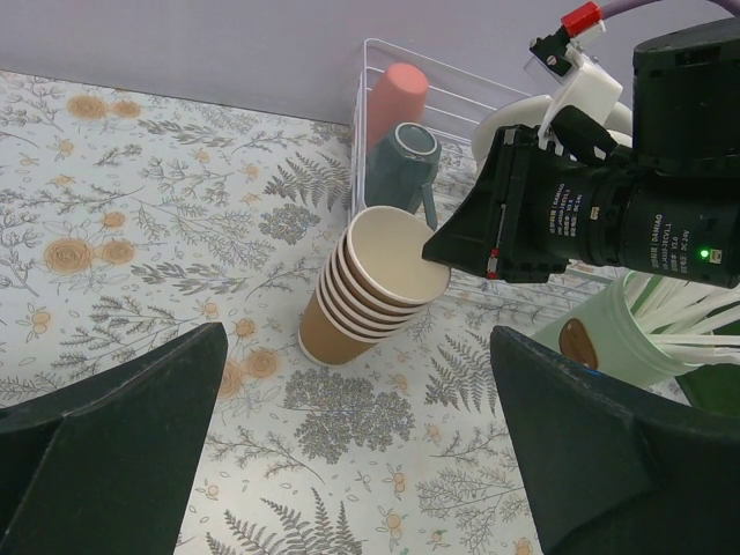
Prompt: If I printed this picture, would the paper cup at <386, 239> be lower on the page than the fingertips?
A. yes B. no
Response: B

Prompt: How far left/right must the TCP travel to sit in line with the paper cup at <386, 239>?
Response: Right: 2.0 cm.

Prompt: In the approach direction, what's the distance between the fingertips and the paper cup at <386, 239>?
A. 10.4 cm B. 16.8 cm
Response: B

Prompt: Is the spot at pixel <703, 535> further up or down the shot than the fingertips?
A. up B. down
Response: B

